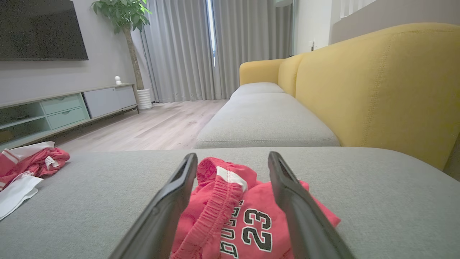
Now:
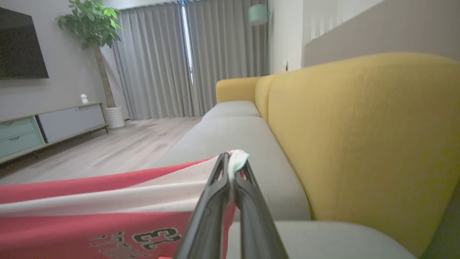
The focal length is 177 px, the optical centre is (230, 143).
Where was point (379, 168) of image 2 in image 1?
[400, 108]
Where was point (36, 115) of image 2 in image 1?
[81, 92]
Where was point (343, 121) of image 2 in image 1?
[374, 73]
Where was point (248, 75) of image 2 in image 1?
[270, 58]
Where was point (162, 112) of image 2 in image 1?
[185, 95]
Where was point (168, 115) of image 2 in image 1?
[191, 98]
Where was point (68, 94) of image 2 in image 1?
[104, 76]
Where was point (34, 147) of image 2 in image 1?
[81, 121]
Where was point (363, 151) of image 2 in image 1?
[389, 95]
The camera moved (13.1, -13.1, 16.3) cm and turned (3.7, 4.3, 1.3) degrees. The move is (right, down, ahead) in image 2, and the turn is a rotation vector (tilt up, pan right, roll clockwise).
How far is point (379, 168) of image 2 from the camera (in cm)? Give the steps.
Match in image 1: (400, 108)
Lens distortion: too large to triangulate
Estimated depth ≈ 36.9 cm
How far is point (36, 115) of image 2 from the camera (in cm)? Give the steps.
Match in image 1: (81, 92)
Lens distortion: too large to triangulate
Estimated depth ≈ 172.9 cm
